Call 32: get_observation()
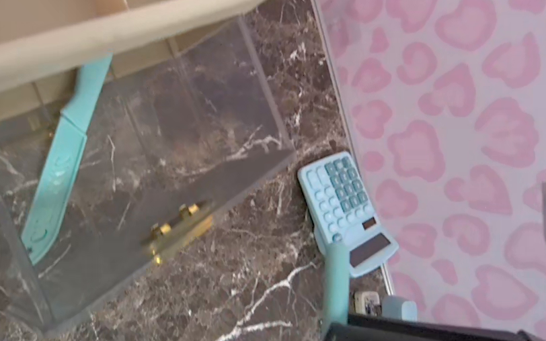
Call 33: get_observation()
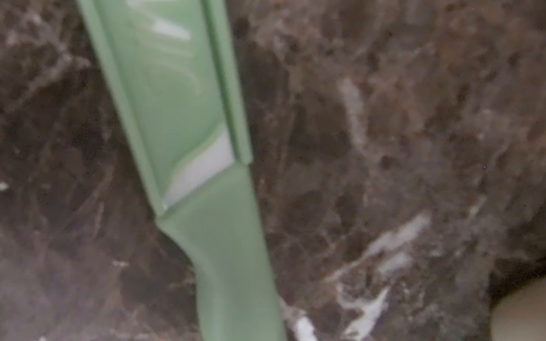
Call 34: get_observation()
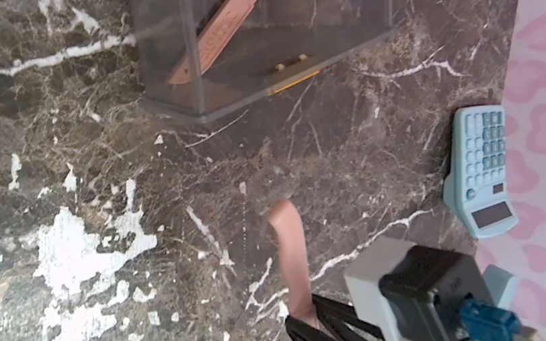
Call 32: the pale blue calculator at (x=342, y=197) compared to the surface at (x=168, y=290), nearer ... the surface at (x=168, y=290)
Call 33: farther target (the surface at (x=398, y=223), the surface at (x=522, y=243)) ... the surface at (x=522, y=243)
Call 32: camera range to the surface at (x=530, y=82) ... 0.713m
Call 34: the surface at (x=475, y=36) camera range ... 0.636m
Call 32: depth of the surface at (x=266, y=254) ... 0.591m
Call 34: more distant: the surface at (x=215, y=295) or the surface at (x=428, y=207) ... the surface at (x=428, y=207)
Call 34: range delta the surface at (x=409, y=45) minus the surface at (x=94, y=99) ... 0.264m
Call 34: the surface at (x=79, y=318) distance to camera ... 0.286m
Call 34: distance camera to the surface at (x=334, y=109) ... 0.456m
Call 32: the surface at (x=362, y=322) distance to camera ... 0.233m
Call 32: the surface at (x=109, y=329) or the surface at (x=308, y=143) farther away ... the surface at (x=308, y=143)
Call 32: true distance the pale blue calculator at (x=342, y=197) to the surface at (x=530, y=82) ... 0.271m
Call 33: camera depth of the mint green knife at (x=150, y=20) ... 0.064m
